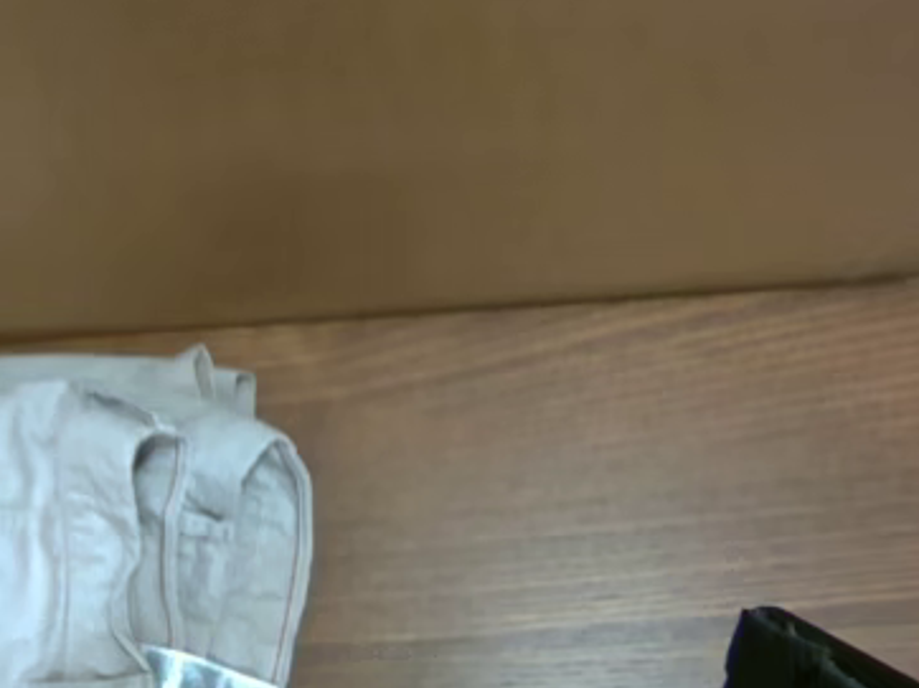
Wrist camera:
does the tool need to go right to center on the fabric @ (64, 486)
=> No
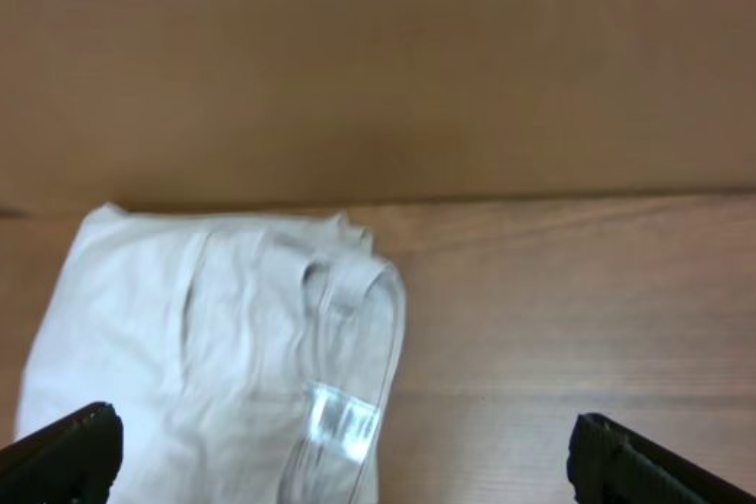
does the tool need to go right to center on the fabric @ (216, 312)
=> No
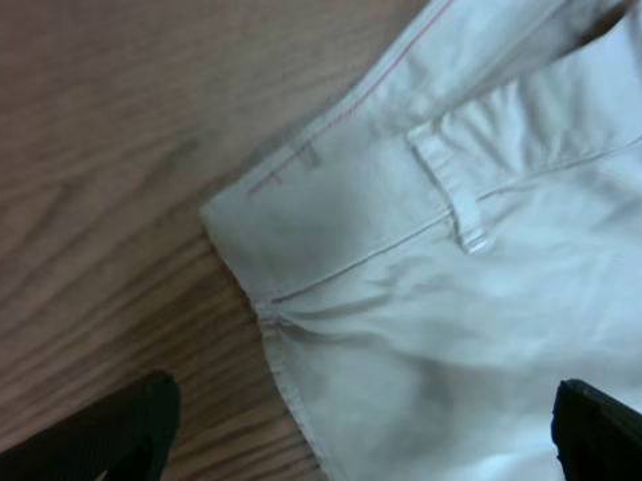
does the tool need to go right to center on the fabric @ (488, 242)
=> Yes
